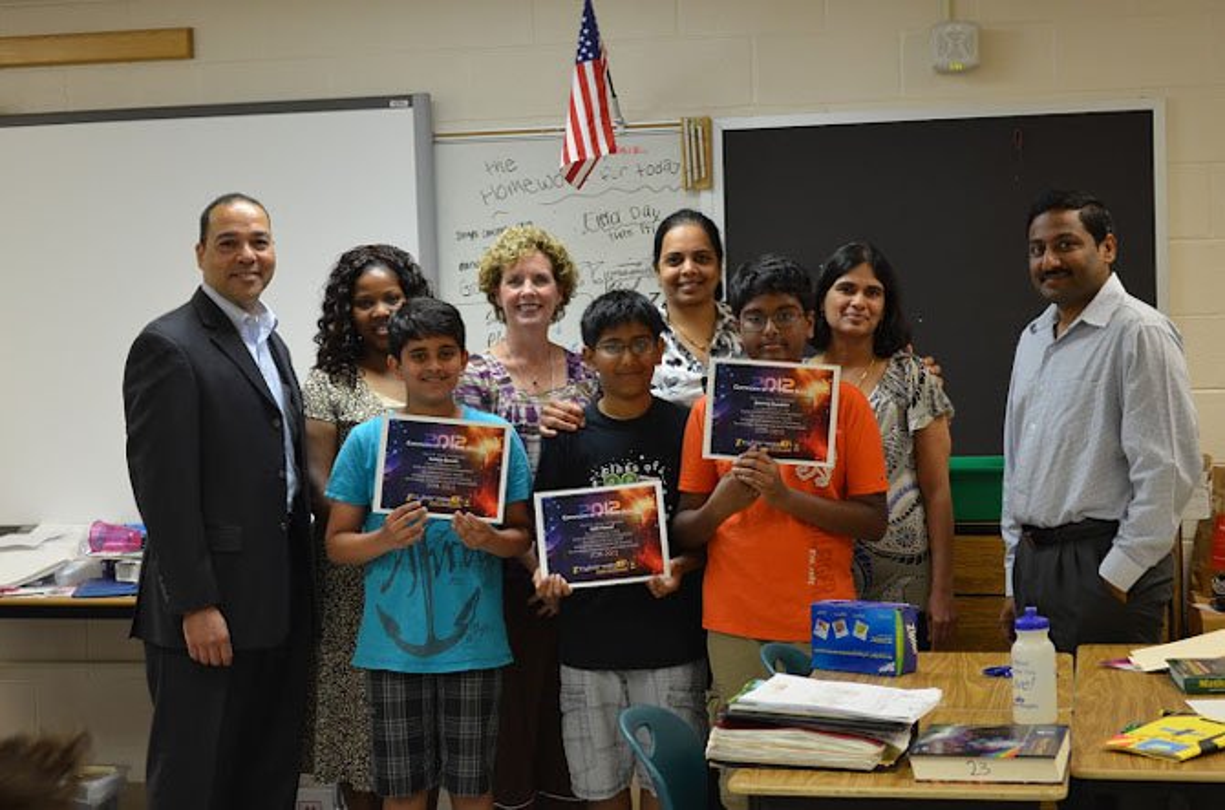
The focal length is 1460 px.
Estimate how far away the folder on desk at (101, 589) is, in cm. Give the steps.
Opposite edges: (74, 589), (137, 589)
Physical span ≈ 21.0 cm
Span in pixels = 137 − 74 = 63 px
Distance from the camera = focal length × physical span / span in pixels = 1460 × 21.0 / 63 = 486.7 cm
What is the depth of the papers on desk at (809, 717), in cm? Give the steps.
Opposite edges: (718, 716), (919, 723)
Physical span ≈ 32.9 cm
Span in pixels = √((919 − 718)² + (723 − 716)²) = 201 px
Distance from the camera = focal length × physical span / span in pixels = 1460 × 32.9 / 201 = 239.0 cm
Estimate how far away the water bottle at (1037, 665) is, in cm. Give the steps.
Opposite edges: (1032, 606), (1034, 724)
Physical span ≈ 20.5 cm
Span in pixels = √((1034 − 1032)² + (724 − 606)²) = 118 px
Distance from the camera = focal length × physical span / span in pixels = 1460 × 20.5 / 118 = 253.6 cm
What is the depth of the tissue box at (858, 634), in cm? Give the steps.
Opposite edges: (811, 638), (918, 638)
Physical span ≈ 21.9 cm
Span in pixels = 918 − 811 = 107 px
Distance from the camera = focal length × physical span / span in pixels = 1460 × 21.9 / 107 = 298.8 cm
